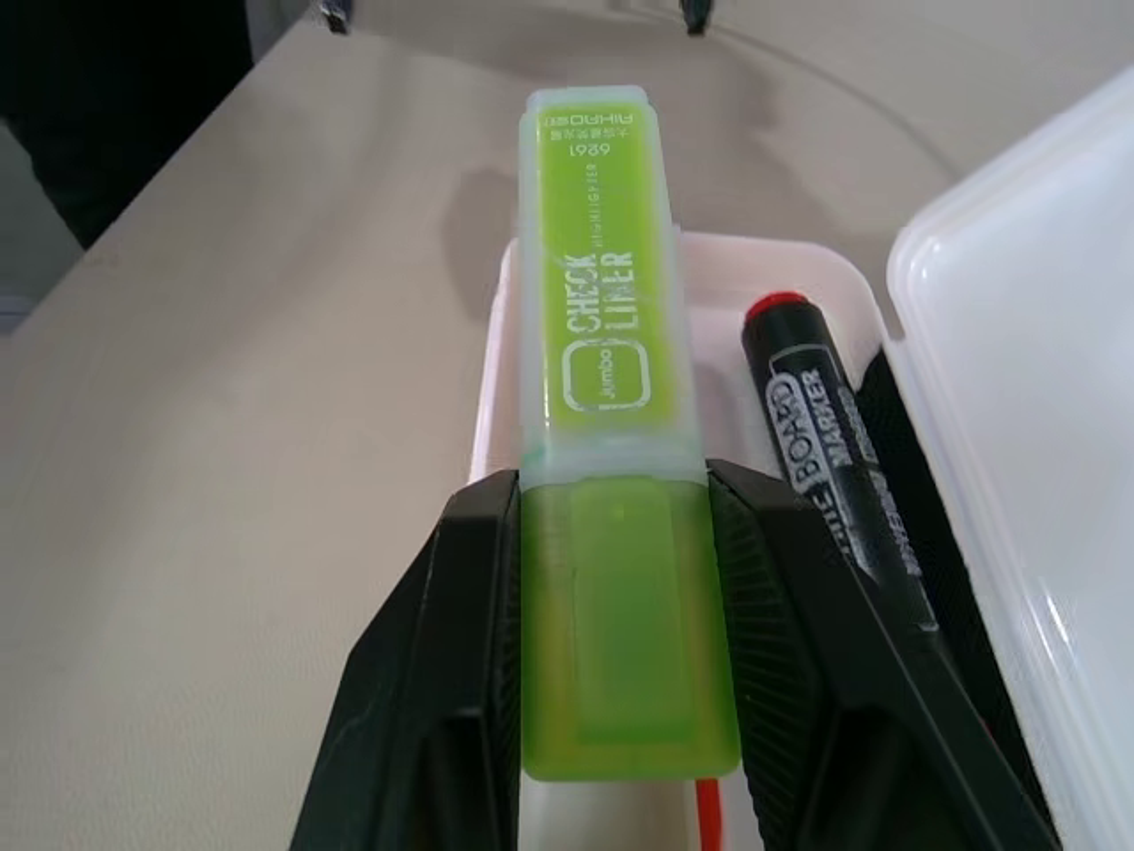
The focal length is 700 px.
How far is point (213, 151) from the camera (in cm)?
21.7
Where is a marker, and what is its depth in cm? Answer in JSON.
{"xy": [828, 460], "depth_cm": 14.4}
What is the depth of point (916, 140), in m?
0.231
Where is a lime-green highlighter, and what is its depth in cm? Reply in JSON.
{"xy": [624, 669], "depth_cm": 7.9}
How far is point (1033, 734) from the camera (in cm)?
11.2
